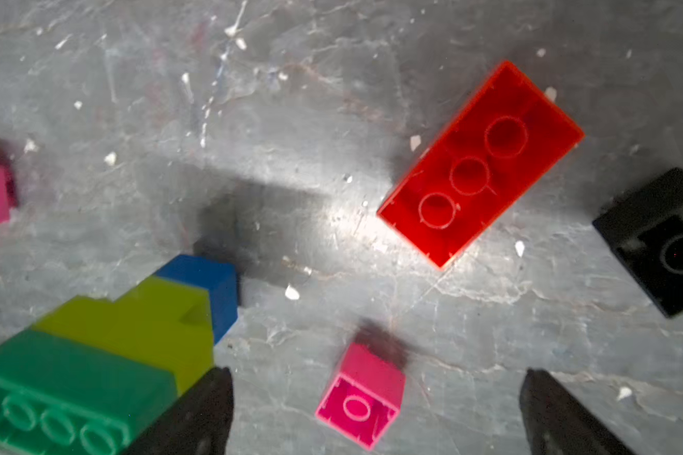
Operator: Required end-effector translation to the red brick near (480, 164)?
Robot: right 3.2 centimetres, up 4.1 centimetres, forward 4.5 centimetres
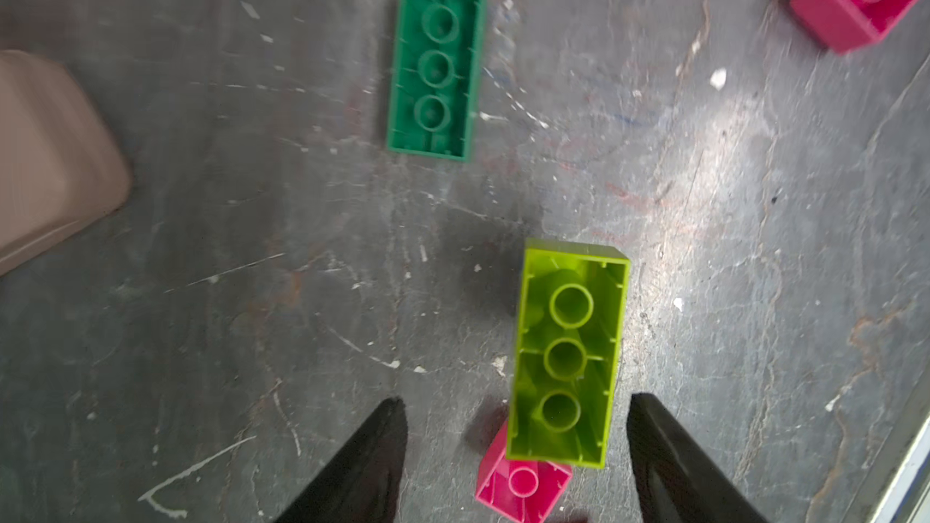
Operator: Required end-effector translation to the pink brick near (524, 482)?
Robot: right 0.4 centimetres, down 8.2 centimetres, forward 3.1 centimetres
